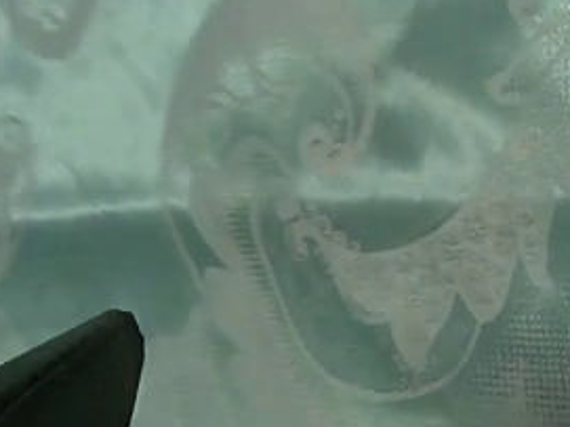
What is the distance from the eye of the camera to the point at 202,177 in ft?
1.01

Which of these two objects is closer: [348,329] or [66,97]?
[348,329]

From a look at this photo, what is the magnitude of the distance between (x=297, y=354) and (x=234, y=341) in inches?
1.07

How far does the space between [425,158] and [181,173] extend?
0.10 metres

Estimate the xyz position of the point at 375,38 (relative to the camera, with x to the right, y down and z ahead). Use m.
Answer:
(0.030, -0.056, 0.266)

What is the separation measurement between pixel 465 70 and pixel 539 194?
0.146 feet

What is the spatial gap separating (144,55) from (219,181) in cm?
5.7

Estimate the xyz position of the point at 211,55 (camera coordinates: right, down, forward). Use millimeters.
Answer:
(-25, -56, 302)

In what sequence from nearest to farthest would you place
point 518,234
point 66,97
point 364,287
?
1. point 518,234
2. point 364,287
3. point 66,97

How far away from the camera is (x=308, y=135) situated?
28.3 centimetres

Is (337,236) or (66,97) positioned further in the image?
(66,97)

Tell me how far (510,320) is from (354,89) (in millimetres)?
91

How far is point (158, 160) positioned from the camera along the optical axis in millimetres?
319

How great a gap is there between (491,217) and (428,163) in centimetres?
2.7

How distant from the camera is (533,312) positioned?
246 mm

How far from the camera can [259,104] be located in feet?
0.96

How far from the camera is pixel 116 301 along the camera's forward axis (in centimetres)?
33.8

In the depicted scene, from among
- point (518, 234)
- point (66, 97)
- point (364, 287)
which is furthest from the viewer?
point (66, 97)

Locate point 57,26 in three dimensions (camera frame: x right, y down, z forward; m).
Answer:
(-0.088, -0.074, 0.340)

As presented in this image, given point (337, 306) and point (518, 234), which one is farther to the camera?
point (337, 306)

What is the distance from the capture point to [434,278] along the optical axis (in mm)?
263

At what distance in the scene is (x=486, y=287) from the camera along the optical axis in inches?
10.00

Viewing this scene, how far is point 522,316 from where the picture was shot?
24.8cm
